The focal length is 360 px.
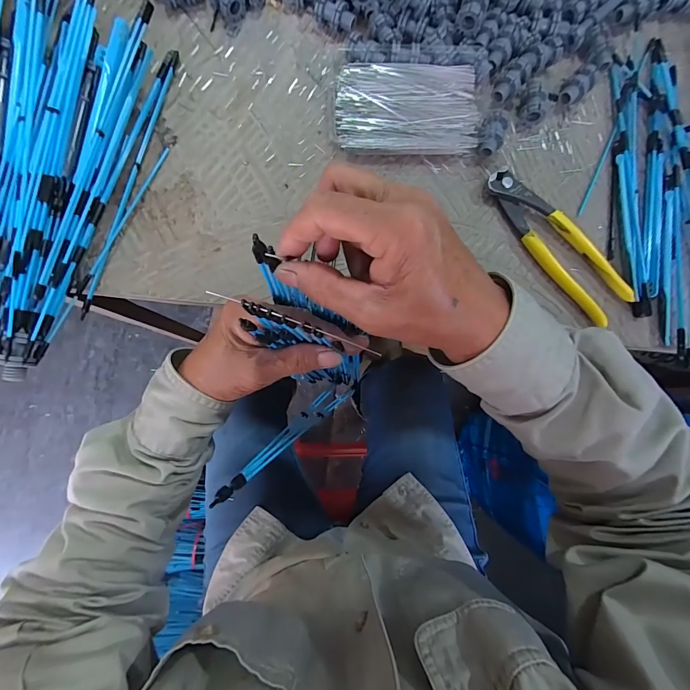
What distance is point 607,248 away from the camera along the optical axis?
0.336 metres

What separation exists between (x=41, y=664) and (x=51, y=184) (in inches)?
12.19

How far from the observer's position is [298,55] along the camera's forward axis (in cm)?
35.8

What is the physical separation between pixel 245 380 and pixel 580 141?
382mm

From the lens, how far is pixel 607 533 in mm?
238

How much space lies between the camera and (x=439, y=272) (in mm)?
165

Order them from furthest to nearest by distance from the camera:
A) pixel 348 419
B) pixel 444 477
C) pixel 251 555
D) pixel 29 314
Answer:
pixel 348 419
pixel 444 477
pixel 251 555
pixel 29 314

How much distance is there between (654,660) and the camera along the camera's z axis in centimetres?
18.1

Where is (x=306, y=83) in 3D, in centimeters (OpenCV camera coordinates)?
(-3.7, -25.3, 35.3)

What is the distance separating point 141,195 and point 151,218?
0.077 feet

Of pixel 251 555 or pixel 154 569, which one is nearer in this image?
pixel 154 569

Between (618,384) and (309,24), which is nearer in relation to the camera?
(618,384)

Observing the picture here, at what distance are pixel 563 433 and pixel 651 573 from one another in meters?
0.082

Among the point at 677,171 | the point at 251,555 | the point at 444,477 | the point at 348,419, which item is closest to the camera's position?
the point at 677,171

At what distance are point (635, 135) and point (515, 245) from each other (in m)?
0.159

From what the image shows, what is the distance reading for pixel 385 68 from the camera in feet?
1.102

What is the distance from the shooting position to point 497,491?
907 mm

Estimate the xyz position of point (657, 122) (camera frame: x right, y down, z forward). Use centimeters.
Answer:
(29.6, -21.1, 34.6)

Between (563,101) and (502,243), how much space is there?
150 mm

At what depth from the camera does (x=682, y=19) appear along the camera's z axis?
370 millimetres

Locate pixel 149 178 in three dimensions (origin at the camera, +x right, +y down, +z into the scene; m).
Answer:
(-0.177, -0.151, 0.331)

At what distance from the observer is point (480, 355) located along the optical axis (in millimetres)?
190

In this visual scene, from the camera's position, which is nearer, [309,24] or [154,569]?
[154,569]
